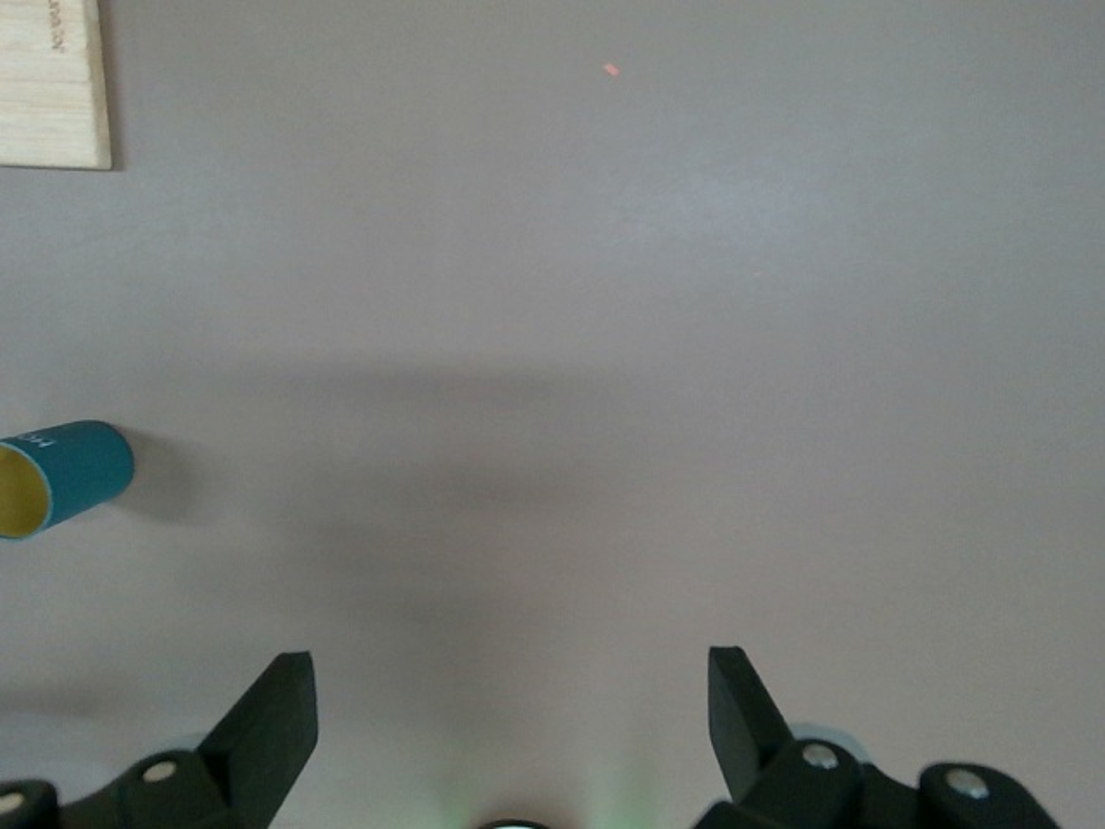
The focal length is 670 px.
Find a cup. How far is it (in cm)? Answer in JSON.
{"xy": [61, 482], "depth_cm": 52.6}
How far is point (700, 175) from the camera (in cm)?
52.3
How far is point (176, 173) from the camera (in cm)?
55.4
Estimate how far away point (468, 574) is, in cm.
61.2
